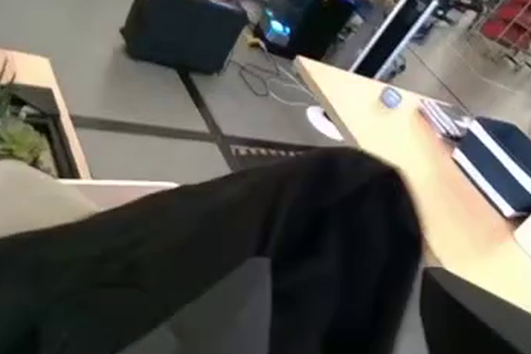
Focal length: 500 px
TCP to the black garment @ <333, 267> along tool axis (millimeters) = 94
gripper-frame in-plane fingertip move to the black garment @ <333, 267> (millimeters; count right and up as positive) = [5, -40]
